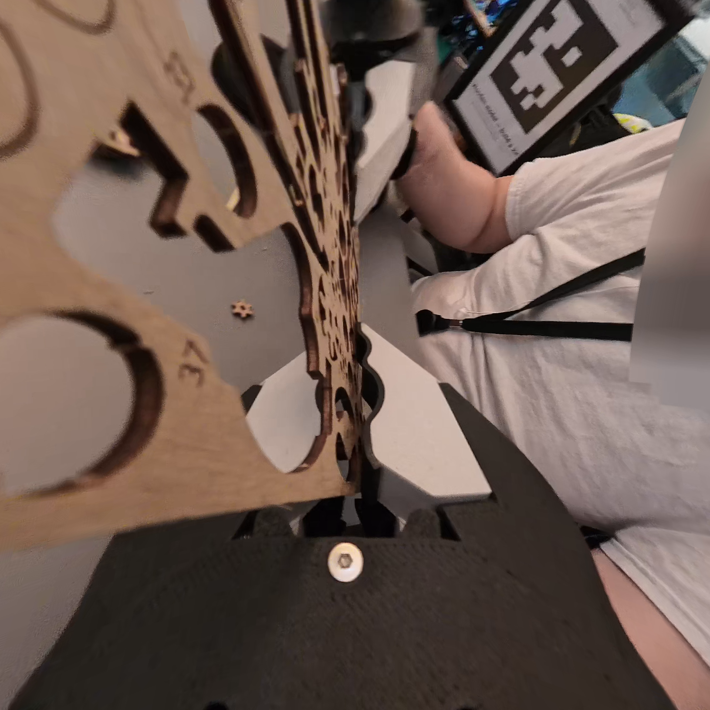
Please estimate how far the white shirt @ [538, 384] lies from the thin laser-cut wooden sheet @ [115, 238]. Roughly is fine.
about 345 mm

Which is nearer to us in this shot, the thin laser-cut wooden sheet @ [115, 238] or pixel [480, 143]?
the thin laser-cut wooden sheet @ [115, 238]

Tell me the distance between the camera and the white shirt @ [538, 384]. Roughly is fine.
about 293 mm

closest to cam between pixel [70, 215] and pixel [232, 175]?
pixel [70, 215]

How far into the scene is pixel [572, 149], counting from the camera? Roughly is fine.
about 1130 mm

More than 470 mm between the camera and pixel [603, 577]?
nope

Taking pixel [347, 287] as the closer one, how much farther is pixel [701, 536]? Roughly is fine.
about 77 mm

